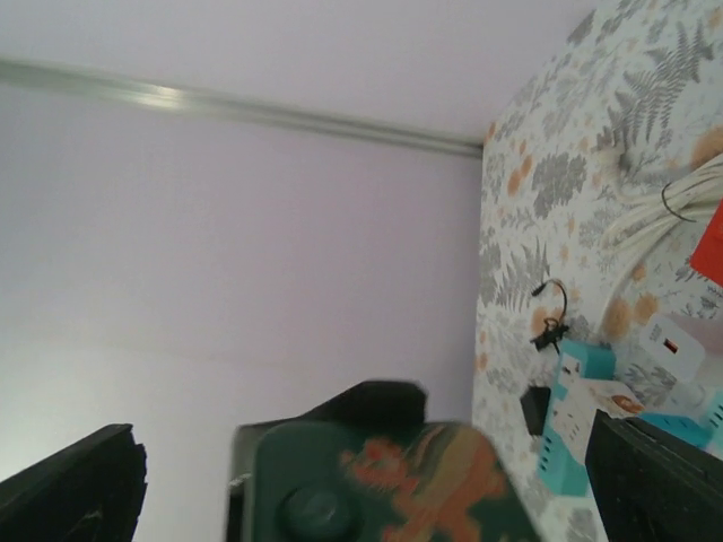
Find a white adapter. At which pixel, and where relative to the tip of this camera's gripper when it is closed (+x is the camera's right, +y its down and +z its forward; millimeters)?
[674,344], offset (200, 13, 214)

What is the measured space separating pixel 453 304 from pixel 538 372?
281 mm

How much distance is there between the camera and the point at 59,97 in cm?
83.4

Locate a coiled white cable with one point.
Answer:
(674, 198)

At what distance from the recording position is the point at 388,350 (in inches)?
33.19

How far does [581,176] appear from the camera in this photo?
0.575 m

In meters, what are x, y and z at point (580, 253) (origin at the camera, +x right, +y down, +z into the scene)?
(0.252, -0.020, 0.556)

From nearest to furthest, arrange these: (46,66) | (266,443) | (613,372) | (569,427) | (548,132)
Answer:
(266,443) → (569,427) → (613,372) → (548,132) → (46,66)

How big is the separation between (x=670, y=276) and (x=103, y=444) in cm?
46.3

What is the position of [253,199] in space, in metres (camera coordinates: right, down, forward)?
(-0.190, -0.126, 0.857)

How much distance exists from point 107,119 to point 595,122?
0.770 m

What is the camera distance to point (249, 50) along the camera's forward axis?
0.728m

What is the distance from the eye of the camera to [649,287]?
444 mm

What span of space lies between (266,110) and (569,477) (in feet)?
2.423

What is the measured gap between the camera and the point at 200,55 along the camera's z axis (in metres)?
0.751

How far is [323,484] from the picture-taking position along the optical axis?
0.095 metres

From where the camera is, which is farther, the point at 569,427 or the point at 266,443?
the point at 569,427

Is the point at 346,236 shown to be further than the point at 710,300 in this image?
Yes

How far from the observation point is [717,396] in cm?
32.8
